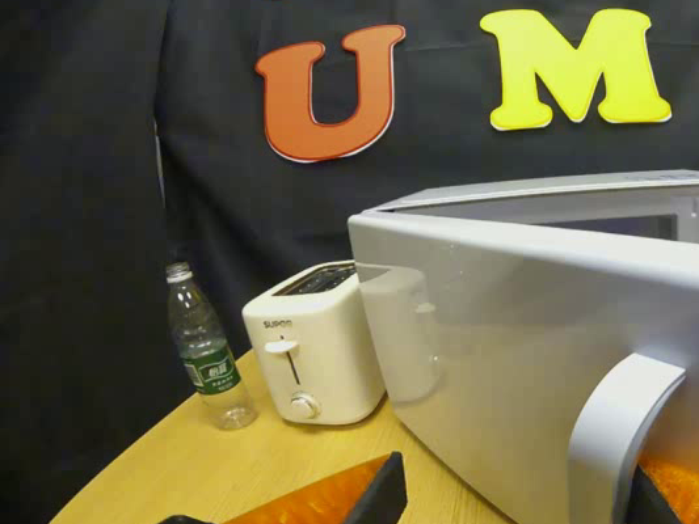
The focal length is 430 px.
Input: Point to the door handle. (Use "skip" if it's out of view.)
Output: <618, 474>
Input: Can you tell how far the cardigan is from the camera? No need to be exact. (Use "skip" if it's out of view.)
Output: skip
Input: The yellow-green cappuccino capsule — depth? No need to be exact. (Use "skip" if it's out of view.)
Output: skip
